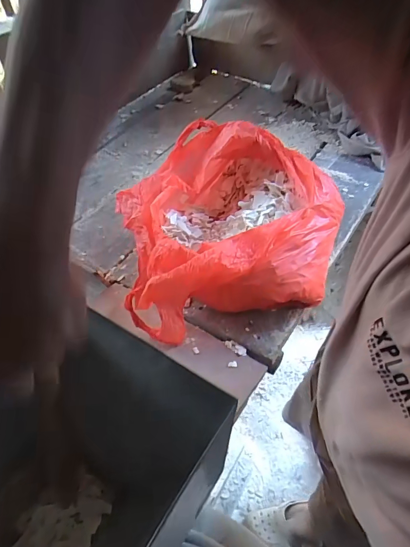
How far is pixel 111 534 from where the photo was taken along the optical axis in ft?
1.264

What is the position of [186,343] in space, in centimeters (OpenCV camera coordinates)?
(-2.9, 10.8, 57.4)

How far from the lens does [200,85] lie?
112.3 cm

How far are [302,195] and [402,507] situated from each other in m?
0.487

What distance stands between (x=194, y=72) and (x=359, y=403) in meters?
1.115

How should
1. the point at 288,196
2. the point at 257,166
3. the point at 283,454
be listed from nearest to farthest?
the point at 288,196 < the point at 257,166 < the point at 283,454

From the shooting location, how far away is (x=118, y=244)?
736 mm

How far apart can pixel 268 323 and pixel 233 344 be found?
0.067m

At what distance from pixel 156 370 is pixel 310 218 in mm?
395

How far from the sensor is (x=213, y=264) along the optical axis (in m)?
0.523

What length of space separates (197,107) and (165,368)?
3.063ft

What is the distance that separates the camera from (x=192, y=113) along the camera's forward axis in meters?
1.039

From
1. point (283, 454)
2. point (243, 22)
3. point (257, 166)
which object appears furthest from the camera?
point (283, 454)

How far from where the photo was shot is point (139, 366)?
312 mm

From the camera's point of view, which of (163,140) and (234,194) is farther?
(163,140)

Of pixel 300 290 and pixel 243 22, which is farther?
pixel 243 22

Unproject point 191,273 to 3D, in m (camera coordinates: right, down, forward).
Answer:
(-0.019, 0.000, 0.520)

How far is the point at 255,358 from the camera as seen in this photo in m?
0.559

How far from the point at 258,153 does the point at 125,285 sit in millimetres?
354

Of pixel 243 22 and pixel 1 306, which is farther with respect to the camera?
pixel 243 22

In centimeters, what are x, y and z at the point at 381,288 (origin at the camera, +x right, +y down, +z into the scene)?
(12.9, 1.1, 27.1)

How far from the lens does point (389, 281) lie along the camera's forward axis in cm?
26.2

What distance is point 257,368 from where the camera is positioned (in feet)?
1.792
